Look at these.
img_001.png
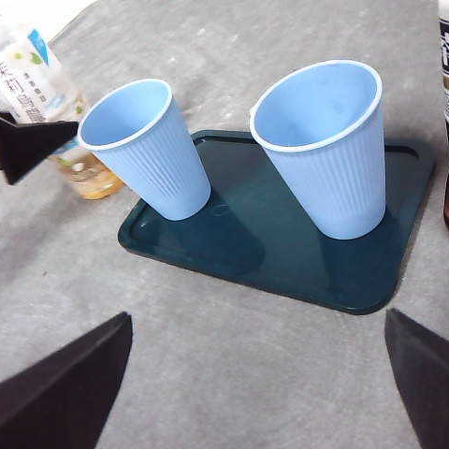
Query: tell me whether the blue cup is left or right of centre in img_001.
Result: right
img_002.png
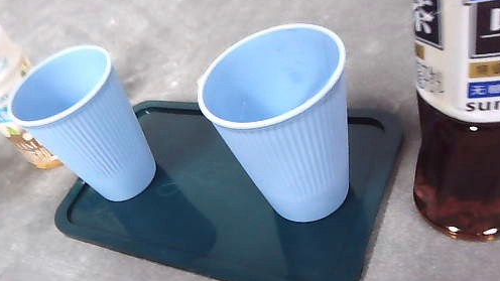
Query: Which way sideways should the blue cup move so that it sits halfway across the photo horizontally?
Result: right
